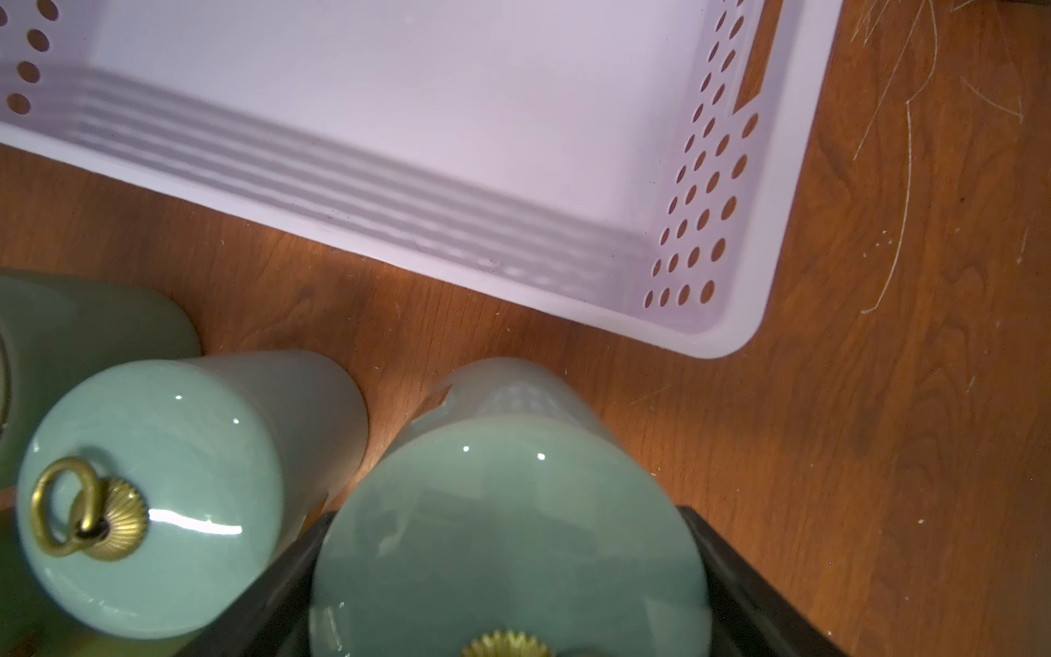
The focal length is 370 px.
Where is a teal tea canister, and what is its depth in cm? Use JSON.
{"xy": [509, 539], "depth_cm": 6.1}
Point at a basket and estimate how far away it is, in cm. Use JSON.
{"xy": [523, 149], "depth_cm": 19.7}
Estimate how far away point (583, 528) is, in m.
0.062
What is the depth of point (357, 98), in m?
0.195
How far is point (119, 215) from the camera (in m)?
0.193
